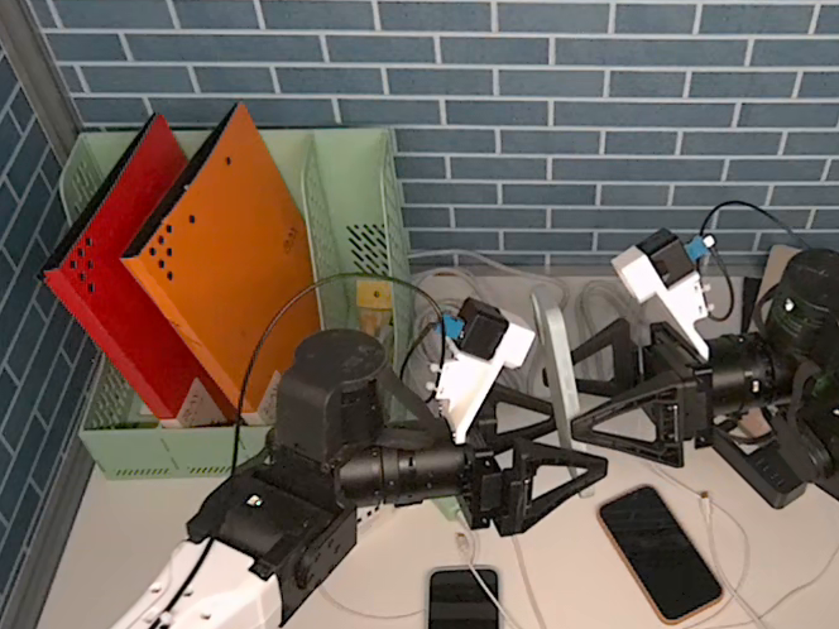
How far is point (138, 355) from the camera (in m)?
0.900
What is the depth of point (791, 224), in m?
1.218
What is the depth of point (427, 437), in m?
0.635
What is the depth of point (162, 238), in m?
0.835
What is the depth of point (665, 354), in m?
0.650
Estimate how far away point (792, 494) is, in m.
1.003
